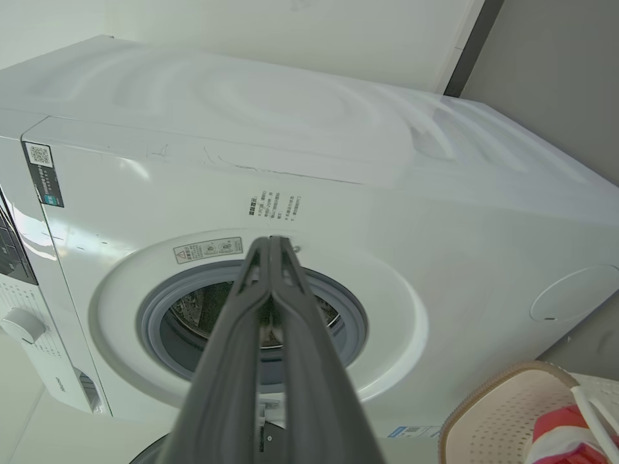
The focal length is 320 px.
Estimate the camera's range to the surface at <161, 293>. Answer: approximately 394 millimetres
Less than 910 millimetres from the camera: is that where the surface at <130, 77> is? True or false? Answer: true
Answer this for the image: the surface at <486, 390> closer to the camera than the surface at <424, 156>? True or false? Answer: false
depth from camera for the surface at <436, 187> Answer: approximately 332 millimetres
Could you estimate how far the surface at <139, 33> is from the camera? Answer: approximately 695 millimetres
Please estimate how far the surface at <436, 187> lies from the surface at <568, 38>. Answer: approximately 522 millimetres
